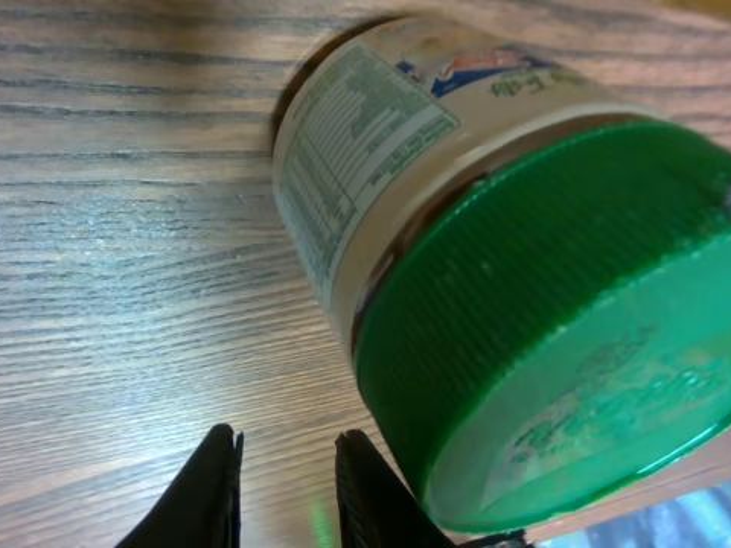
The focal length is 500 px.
Input: fingertips—the green-lidded can seen at x=545, y=244 distance (centimetres)?
Output: approx. 6.0 centimeters
